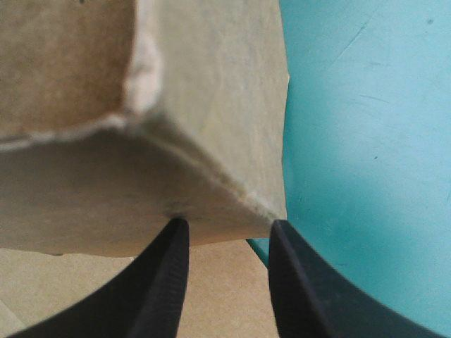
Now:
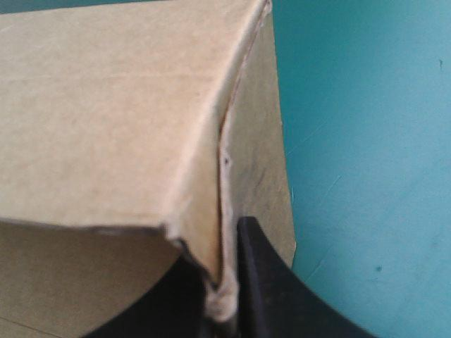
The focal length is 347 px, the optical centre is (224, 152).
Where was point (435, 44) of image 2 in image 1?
out of view
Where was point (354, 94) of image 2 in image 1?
out of view
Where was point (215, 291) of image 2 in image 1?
on the gripper
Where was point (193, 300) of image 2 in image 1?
on the gripper
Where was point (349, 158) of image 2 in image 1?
out of view
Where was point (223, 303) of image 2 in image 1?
moved
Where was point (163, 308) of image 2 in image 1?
on the gripper
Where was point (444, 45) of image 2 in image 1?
out of view
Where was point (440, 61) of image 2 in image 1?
out of view
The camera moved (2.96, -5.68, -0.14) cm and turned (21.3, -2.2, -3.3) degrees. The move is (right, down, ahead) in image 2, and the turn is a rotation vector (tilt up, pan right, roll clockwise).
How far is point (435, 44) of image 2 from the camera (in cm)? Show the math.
Match in image 1: out of view, so can't triangulate
Estimated depth ≈ 27.1 cm
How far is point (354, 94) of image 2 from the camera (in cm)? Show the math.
Match in image 1: out of view, so can't triangulate
Estimated depth ≈ 27.6 cm
